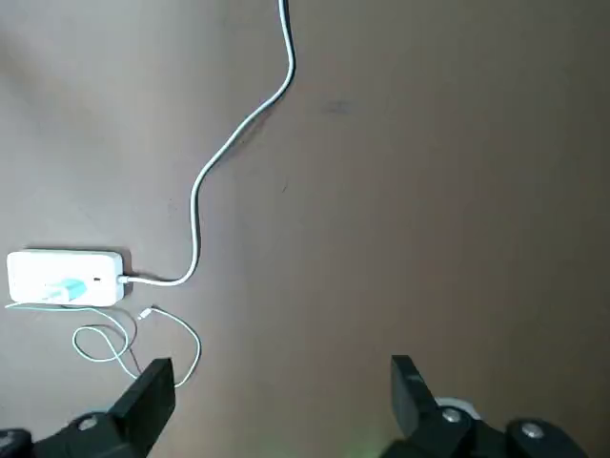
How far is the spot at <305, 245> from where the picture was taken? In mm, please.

627

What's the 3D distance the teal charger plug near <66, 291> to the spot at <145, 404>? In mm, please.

581

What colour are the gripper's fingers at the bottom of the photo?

Black

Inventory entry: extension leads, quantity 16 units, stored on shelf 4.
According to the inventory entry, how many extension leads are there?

16 units

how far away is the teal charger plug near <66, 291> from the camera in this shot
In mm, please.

589

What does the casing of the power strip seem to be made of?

Hard plastic

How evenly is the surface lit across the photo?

The lighting is uneven, with the left side brighter and the right side darker.

